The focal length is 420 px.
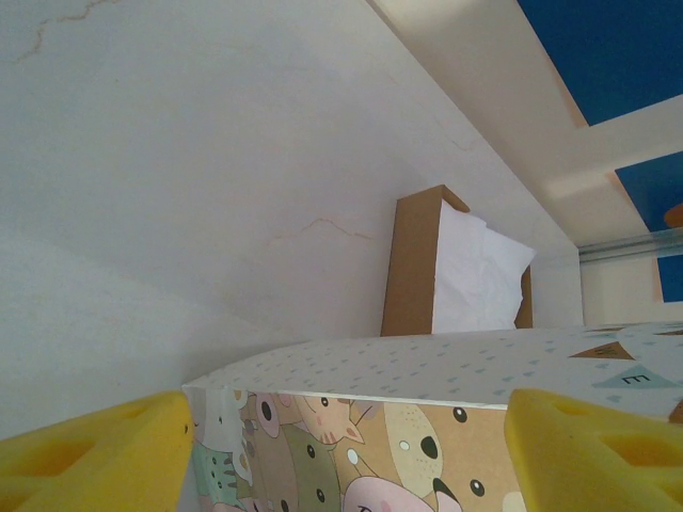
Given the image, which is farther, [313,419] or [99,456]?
[313,419]

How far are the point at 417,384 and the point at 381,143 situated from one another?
1.136 ft

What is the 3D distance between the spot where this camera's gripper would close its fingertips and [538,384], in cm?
6.1

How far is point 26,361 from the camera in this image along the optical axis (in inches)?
8.09

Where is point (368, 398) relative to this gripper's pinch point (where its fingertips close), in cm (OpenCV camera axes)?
(0.8, 1.6, 5.5)

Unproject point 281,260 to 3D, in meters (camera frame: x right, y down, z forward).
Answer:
(-0.048, 0.004, 0.328)

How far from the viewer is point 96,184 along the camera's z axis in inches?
9.59

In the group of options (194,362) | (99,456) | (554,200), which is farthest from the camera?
(554,200)

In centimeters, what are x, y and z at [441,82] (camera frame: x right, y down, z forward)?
(13.8, -24.1, 58.3)

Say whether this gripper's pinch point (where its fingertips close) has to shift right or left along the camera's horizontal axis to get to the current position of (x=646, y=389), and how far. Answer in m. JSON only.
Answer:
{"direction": "right", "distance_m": 0.074}

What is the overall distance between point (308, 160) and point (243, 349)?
17.3cm

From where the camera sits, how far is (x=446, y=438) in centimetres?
12.6

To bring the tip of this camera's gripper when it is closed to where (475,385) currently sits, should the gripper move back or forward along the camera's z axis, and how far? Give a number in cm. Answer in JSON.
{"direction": "forward", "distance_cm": 3.9}

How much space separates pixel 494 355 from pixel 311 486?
95mm

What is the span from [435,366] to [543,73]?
21.07 inches

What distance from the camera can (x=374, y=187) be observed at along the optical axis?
0.428 meters

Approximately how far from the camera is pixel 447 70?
0.569 meters

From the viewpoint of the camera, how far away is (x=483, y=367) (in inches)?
5.74

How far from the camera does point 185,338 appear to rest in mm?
264

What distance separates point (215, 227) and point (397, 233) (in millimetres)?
201

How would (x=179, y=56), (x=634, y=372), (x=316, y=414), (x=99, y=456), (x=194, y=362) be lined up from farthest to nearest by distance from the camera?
(x=179, y=56)
(x=194, y=362)
(x=316, y=414)
(x=634, y=372)
(x=99, y=456)

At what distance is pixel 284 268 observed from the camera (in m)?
0.329

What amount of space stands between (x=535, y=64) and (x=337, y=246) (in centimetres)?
38.8

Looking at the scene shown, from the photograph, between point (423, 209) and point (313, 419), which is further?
point (423, 209)

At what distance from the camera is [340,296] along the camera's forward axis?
0.367 meters

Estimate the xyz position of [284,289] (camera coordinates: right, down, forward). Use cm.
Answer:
(-4.5, 2.6, 32.6)

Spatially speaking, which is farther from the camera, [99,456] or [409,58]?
[409,58]
